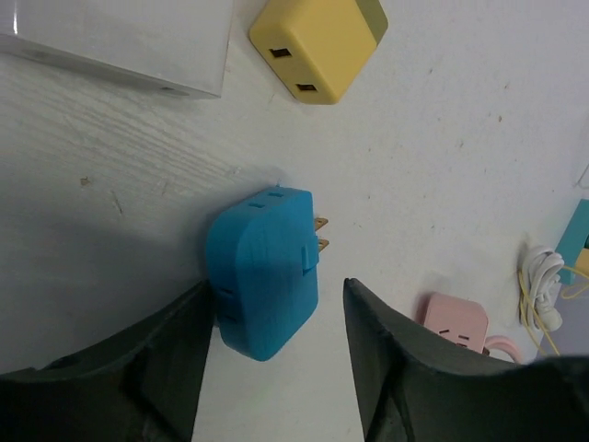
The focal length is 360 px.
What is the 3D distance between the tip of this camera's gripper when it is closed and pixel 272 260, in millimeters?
16

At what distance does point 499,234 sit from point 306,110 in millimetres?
304

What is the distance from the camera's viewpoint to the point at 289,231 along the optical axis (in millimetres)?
142

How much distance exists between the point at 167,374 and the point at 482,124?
0.972 feet

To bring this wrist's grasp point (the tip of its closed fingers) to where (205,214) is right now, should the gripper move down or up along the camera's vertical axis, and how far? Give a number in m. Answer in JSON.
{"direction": "up", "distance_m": 0.028}

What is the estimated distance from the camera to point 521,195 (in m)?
0.397

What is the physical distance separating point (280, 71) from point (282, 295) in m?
0.090

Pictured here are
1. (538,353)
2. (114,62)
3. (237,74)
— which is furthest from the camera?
(538,353)

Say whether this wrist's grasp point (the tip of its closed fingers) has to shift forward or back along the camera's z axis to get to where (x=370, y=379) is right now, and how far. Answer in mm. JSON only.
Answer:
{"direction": "back", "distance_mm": 49}

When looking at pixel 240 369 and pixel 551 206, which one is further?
pixel 551 206

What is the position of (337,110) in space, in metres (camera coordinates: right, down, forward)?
(0.018, -0.056, 0.177)

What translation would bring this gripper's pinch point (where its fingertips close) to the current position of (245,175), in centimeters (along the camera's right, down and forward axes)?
(-1.5, -4.5, 0.3)

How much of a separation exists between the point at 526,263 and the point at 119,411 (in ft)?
1.604

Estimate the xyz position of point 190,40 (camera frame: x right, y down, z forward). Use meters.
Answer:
(-0.031, -0.051, 0.099)

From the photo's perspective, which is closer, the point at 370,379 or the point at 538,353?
the point at 370,379

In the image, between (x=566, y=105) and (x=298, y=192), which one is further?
(x=566, y=105)

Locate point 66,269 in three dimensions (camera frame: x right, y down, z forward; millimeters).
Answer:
(-75, 15, 114)

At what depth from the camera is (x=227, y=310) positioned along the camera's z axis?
5.21 inches

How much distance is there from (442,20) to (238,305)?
21.1 centimetres

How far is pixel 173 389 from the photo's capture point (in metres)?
0.093

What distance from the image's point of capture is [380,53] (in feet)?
0.621

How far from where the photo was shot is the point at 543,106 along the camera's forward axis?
0.378 metres

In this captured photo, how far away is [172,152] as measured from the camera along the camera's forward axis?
128mm

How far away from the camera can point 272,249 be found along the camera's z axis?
13.5cm

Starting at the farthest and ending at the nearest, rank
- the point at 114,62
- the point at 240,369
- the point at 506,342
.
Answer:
the point at 506,342, the point at 240,369, the point at 114,62

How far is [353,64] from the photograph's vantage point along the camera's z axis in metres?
0.144

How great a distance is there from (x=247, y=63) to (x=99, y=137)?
0.062 m
